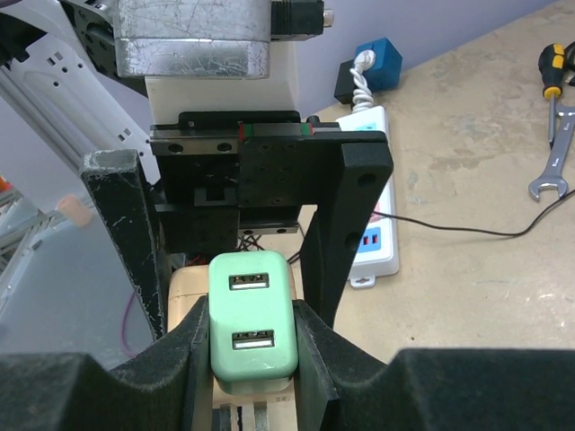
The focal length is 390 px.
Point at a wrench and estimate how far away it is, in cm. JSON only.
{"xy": [549, 181], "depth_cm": 40.8}
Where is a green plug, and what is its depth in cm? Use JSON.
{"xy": [252, 332], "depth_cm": 11.6}
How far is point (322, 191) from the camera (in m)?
0.178
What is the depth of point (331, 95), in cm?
75.5
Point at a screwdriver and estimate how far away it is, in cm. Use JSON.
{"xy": [552, 65], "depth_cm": 50.0}
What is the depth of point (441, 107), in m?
0.584
